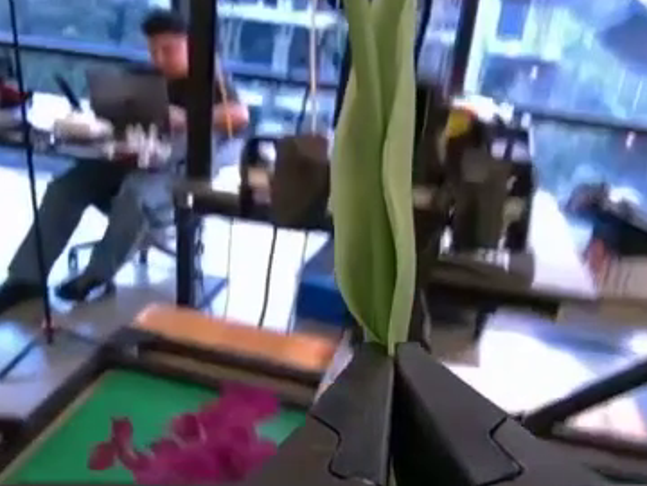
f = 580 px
**Question:** Of the surface at (x=504, y=13) and the surface at (x=123, y=128), which sits deeper in the scene?
**Answer:** The surface at (x=504, y=13)

**Question:** What's the depth to the surface at (x=60, y=193)?
**Answer:** Around 2.60 m

**Question:** Let me know the depth of the surface at (x=642, y=72).
**Answer:** Around 3.21 m

**Question:** Give me the depth of the surface at (x=157, y=222).
**Answer:** Around 2.77 m

**Question:** Depth ordering question: the surface at (x=534, y=90) in front of the surface at (x=527, y=468) relative to the camera?
**Answer:** No

